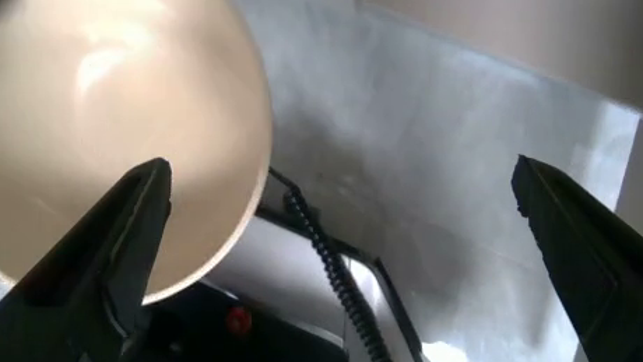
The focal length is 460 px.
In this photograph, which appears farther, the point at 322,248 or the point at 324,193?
the point at 324,193

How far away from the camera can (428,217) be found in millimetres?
732

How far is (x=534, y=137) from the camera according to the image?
705 mm

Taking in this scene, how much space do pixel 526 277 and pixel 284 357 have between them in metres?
0.418

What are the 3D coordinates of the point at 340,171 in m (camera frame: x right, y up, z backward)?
(0.031, 0.016, -0.740)

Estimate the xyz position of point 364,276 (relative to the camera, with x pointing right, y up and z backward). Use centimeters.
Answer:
(4.6, -10.3, -49.4)

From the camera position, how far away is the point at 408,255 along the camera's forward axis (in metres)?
0.740

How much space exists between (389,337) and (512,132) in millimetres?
391

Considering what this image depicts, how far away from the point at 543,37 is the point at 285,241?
0.389 meters

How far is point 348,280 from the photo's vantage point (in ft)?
1.600

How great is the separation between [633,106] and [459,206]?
0.270 metres

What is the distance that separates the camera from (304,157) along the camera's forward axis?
29.32 inches

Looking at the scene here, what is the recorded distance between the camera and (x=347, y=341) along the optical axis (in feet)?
1.655

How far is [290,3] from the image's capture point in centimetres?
72.3

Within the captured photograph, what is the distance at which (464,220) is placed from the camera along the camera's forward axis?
726 mm

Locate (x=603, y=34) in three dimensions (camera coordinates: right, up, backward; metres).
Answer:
(0.329, 0.172, -0.534)

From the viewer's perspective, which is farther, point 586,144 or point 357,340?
point 586,144

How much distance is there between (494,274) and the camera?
0.726m

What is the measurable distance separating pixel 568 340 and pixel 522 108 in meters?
0.368

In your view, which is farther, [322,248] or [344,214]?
[344,214]

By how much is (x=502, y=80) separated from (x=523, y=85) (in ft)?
0.106

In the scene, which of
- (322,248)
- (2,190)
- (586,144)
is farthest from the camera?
(586,144)

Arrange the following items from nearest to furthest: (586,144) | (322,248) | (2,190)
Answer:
(2,190) → (322,248) → (586,144)
